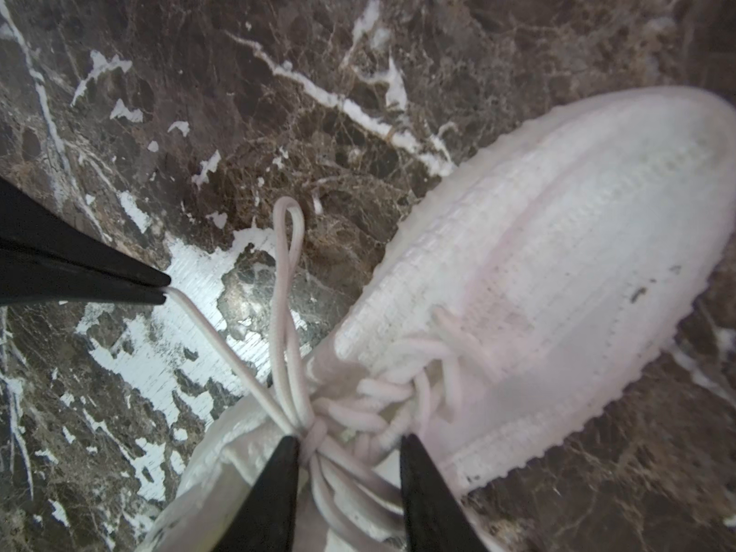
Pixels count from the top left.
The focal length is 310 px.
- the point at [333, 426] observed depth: 3.8 inches
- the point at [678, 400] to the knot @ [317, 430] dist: 5.4 inches
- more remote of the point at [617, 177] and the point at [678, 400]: the point at [678, 400]
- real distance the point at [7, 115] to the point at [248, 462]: 9.5 inches
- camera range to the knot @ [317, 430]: 3.6 inches
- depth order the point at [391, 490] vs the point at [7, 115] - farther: the point at [7, 115]
